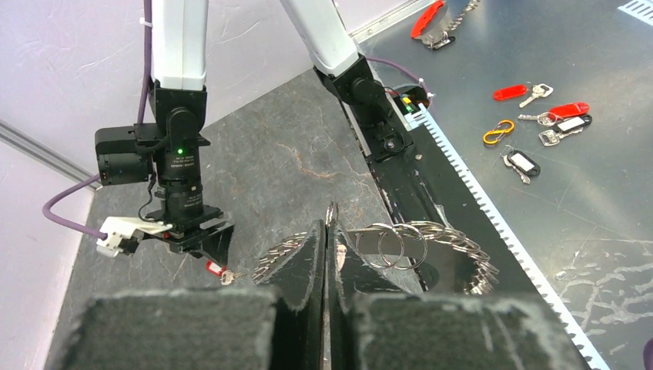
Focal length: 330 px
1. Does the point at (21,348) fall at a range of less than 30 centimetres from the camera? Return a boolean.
False
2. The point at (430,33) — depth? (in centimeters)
Its depth is about 67.8 centimetres.
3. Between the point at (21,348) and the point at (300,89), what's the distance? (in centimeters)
Approximately 75.4 centimetres.
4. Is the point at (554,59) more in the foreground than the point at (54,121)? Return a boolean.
True
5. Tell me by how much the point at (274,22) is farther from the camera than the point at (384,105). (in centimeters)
I'd say 18.3 centimetres.
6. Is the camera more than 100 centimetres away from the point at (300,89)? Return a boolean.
False
